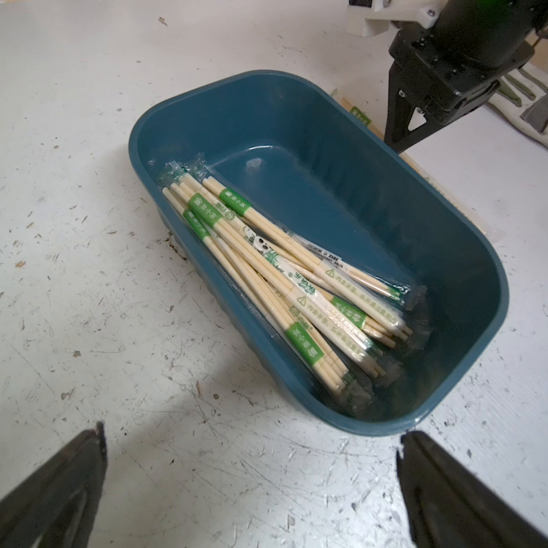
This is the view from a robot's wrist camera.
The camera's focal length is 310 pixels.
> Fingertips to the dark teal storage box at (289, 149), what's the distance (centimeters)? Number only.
27.4
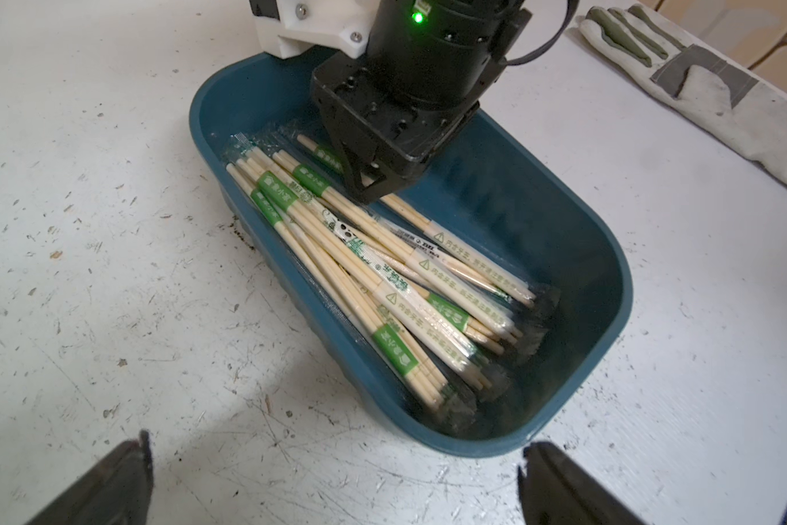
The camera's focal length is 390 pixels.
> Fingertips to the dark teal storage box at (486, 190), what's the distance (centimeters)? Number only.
22.4
